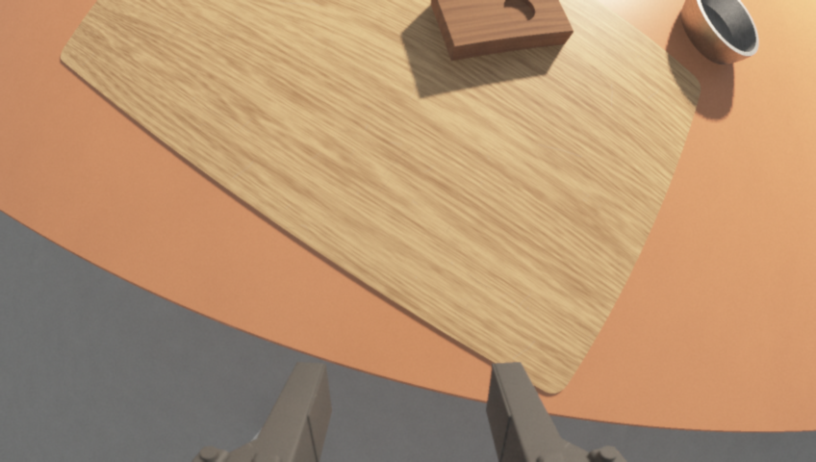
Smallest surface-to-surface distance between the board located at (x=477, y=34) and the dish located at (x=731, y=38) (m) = 0.113
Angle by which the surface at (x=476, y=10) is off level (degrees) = 0
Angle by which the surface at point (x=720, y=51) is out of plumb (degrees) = 7
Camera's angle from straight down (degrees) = 4
